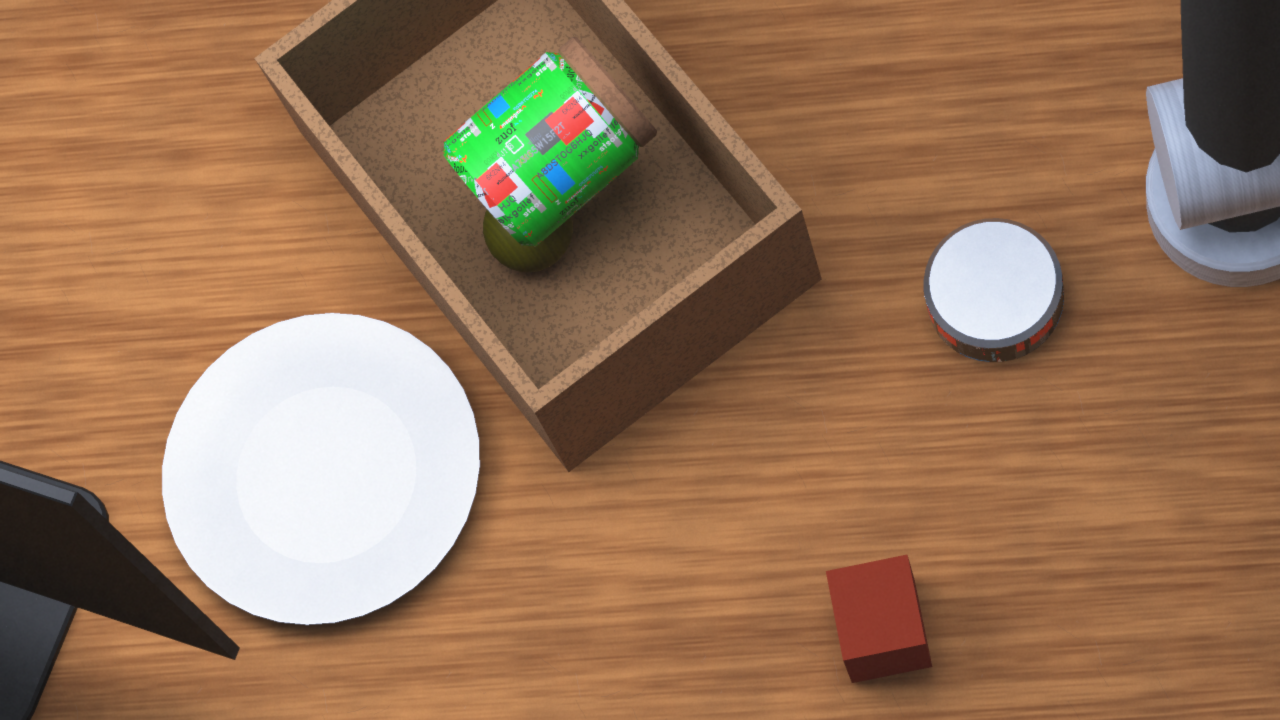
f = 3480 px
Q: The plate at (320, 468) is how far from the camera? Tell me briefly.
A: Maybe 2.19 m.
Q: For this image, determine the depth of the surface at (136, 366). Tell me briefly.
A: The camera is 2.23 m from the surface at (136, 366).
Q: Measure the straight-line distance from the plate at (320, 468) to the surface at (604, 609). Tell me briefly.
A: The distance is about 0.21 m.
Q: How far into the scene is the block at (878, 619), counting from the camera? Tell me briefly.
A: Looks like 2.05 m.
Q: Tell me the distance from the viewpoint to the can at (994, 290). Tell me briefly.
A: That's 2.13 m.
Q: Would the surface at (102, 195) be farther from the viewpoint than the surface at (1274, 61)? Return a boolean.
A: true
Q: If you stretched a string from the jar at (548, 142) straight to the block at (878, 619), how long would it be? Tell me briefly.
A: They're about 0.35 m apart.
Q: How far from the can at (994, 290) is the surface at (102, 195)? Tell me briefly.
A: Around 0.59 m, point to point.
